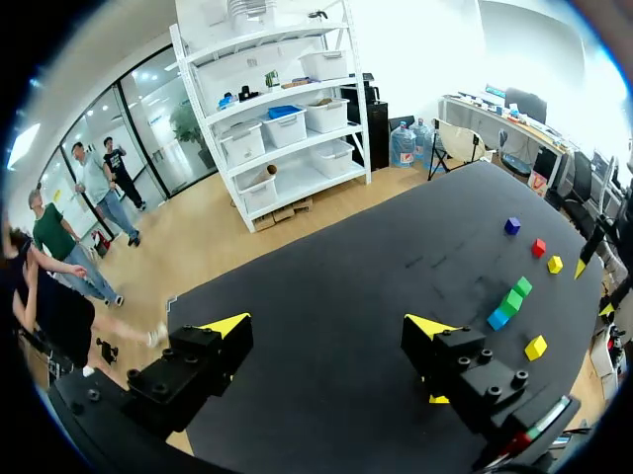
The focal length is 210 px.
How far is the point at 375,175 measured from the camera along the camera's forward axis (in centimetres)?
188.6

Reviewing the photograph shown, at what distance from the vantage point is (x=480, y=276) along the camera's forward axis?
0.33 m

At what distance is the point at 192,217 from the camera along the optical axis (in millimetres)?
1934

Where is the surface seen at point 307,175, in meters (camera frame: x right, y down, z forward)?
(-0.164, -0.572, 1.734)

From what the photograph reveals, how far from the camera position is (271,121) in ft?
3.74

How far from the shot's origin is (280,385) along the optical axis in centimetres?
25.9

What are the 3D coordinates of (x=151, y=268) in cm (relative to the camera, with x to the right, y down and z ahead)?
(-170.4, 26.2, 149.5)

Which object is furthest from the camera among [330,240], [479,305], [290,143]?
[290,143]

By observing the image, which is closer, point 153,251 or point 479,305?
point 479,305

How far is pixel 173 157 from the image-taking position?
217.9 cm

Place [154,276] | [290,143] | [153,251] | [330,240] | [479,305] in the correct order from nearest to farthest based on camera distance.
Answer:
[479,305], [330,240], [290,143], [154,276], [153,251]

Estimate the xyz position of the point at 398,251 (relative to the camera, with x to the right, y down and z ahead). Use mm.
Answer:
(144, 20, 401)

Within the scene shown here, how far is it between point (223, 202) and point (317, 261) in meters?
1.98

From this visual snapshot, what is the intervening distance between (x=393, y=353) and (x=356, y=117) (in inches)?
67.08

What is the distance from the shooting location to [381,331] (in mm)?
300

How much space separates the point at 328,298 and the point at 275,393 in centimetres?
18.9

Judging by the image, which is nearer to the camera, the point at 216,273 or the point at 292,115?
the point at 292,115

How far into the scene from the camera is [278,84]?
3.522ft

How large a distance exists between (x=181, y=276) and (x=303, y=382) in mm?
1607

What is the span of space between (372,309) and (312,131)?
1460 millimetres

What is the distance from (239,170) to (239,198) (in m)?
0.24

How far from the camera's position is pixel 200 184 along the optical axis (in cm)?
248.3
